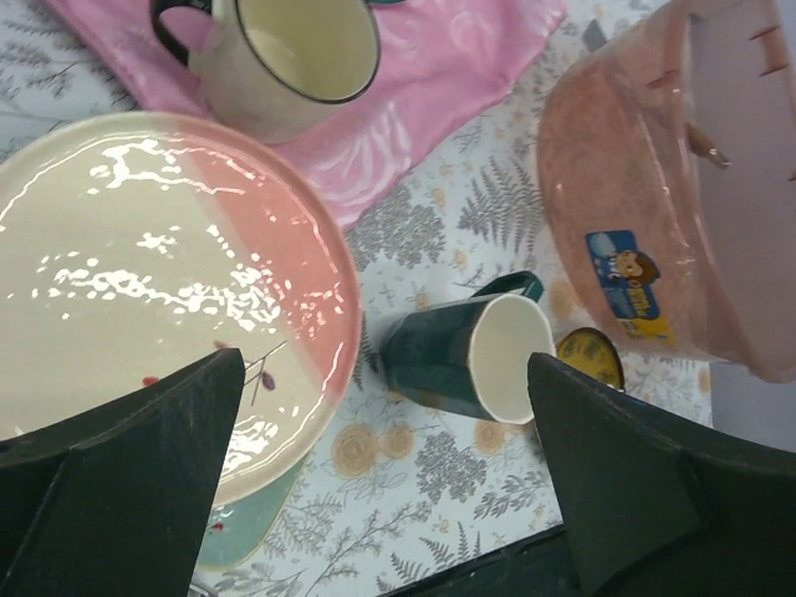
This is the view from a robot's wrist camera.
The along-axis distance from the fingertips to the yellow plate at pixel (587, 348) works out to 21.8 cm.
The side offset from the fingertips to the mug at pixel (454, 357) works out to 4.1 cm right.
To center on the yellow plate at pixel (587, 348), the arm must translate right.
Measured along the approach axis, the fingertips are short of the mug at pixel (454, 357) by 8.4 cm.
